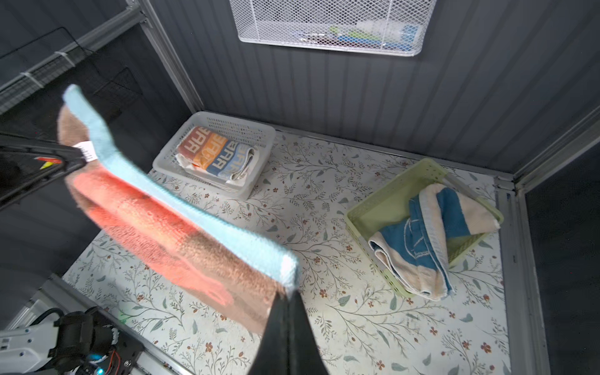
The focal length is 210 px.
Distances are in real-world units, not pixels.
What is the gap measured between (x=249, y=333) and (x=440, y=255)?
1.469ft

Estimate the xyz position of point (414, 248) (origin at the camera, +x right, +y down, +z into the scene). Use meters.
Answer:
(0.278, 0.137, 0.465)

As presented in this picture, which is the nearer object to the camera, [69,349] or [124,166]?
[124,166]

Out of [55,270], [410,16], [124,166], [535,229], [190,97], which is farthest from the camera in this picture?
[190,97]

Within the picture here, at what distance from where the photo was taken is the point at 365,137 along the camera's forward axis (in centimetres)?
74.2

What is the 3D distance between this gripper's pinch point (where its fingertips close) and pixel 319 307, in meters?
0.469

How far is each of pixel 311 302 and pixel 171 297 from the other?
369mm

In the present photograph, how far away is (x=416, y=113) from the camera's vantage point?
600mm

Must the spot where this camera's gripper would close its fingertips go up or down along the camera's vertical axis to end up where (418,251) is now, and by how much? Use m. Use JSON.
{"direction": "down", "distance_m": 0.088}

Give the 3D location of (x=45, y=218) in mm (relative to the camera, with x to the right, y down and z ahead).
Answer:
(-694, 96, 597)

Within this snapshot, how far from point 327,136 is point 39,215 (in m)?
0.898

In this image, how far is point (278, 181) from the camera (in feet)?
2.305

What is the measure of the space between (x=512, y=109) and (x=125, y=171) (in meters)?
0.750

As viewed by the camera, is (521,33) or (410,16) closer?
(410,16)

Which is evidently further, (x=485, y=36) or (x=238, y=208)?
(x=238, y=208)

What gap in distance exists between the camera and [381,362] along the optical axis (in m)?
0.432

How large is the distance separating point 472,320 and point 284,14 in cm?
71.9

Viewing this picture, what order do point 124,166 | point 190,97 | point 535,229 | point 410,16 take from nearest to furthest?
1. point 124,166
2. point 410,16
3. point 535,229
4. point 190,97

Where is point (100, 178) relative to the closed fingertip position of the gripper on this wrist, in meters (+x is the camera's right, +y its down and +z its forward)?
(-0.147, -0.053, 0.071)

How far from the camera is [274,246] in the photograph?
9.2 cm

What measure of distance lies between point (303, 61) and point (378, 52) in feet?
0.884

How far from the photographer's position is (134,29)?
681 mm

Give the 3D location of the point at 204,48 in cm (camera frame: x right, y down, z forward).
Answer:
(-29.0, -43.0, 72.1)

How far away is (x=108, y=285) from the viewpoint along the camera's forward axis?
0.596 meters

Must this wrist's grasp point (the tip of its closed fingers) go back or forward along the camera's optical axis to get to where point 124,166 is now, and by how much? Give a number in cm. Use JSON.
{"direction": "forward", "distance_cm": 5.8}

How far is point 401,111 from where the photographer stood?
24.09 inches

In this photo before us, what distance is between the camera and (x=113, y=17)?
0.628m
